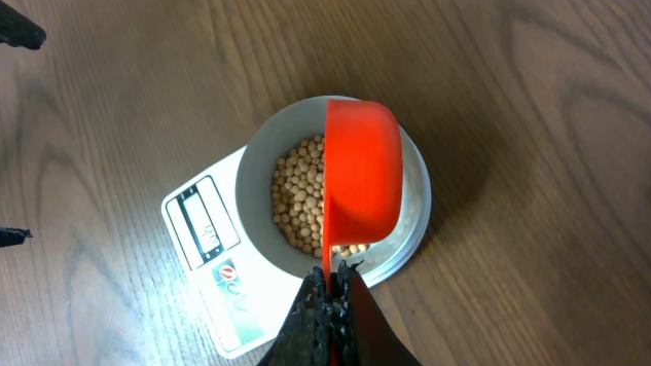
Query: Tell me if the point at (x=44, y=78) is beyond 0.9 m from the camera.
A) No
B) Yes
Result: A
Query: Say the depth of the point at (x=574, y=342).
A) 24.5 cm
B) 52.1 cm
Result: A
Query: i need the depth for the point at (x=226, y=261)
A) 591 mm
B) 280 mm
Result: B
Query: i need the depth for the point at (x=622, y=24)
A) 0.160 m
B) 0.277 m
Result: B
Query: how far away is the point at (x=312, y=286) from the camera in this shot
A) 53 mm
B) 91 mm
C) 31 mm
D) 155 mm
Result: B
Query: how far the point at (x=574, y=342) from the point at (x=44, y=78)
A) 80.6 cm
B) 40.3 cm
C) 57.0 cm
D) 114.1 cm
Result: C
